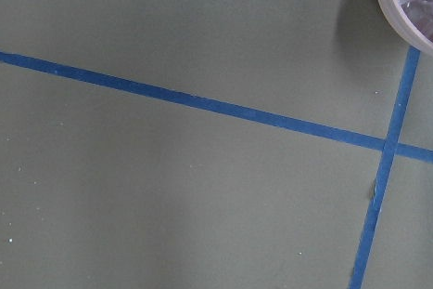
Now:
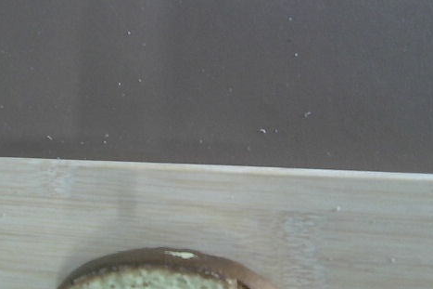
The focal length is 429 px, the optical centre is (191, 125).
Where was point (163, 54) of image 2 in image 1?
[17, 278]
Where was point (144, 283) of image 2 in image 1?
out of view
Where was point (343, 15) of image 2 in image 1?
[116, 280]
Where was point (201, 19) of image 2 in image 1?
[42, 264]
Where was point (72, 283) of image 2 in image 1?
out of view
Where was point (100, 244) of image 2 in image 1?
out of view
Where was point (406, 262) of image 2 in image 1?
out of view
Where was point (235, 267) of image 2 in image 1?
out of view
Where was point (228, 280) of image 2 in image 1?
out of view
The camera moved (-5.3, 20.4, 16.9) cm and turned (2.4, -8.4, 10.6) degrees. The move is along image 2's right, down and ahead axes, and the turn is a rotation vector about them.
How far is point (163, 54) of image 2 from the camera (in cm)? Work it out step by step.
In image 1: (17, 278)
Lens distortion: small
Without the rotation = (17, 278) rotated by (-2.4, 8.4, -10.6) degrees = (115, 315)
Disparity in y = 315 − 54 = 261 px
Pixels from centre = 315 − 125 = 190 px
Depth = (focal length × move down − pixels from centre × move ahead) ÷ disparity = (429 × 20.4 − 190 × 16.9) ÷ 261 = (8751.6 − 3211) ÷ 261 = 5540.6 ÷ 261 = 21.2 cm
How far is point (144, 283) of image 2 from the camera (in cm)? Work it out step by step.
In image 1: out of view, so can't triangulate
Depth ≈ 17.6 cm
